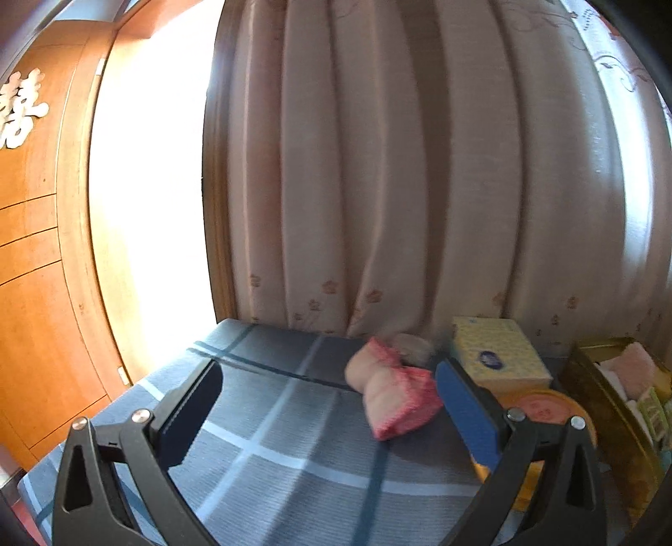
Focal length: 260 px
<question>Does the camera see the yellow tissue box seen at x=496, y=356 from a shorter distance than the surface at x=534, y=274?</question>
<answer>yes</answer>
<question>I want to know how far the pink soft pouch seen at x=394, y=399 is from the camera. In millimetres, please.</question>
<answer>188 mm</answer>
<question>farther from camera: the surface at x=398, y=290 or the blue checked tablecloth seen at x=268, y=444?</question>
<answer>the surface at x=398, y=290</answer>
